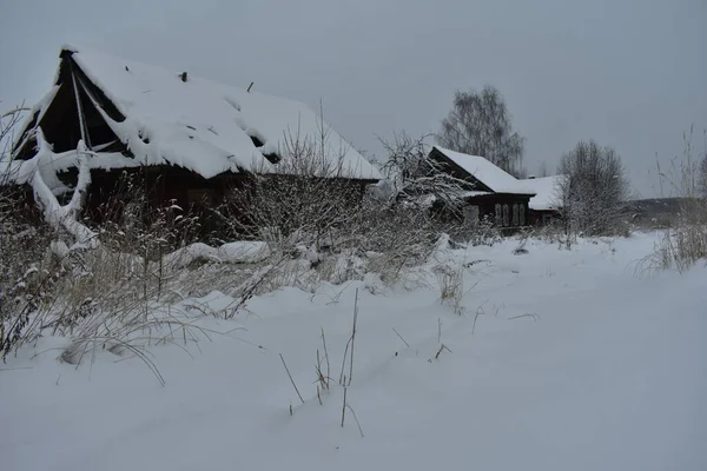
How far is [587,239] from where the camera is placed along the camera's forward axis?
40.7ft

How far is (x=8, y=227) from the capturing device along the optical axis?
2.17 m

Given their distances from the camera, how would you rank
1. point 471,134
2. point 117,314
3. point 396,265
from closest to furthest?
1. point 117,314
2. point 396,265
3. point 471,134

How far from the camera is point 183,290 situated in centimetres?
298

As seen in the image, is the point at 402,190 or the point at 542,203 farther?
the point at 542,203

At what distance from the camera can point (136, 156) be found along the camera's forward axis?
9469 mm

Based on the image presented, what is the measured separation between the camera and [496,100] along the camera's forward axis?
1112 inches

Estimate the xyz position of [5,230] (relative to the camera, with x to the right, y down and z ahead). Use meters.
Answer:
(-1.83, -0.03, 2.11)

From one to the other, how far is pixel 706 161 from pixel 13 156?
21.4ft

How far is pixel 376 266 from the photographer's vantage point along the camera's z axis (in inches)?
165

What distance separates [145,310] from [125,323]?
0.13m

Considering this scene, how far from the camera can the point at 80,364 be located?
166cm

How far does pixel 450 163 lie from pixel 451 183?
10199 millimetres

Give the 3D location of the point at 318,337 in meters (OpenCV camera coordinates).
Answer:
(-0.19, 0.57, 2.25)

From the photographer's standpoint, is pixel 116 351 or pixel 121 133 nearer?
pixel 116 351

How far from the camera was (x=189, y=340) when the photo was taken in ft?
6.64

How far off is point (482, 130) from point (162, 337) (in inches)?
1145

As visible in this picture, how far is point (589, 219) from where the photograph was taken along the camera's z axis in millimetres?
18156

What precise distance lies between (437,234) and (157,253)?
5.04m

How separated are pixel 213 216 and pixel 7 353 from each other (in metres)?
8.82

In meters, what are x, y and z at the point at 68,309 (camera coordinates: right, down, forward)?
(-1.55, 0.40, 2.19)

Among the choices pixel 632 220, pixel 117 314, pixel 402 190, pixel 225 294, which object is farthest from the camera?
pixel 632 220

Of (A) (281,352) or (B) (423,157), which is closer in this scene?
(A) (281,352)
